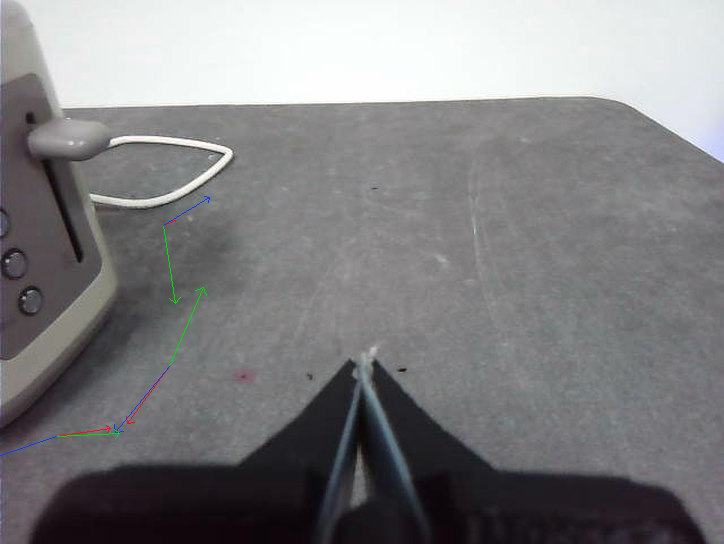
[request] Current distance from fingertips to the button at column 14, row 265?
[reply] I estimate 18.6 centimetres.
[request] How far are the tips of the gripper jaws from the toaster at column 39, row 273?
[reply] The gap is 19.2 centimetres.
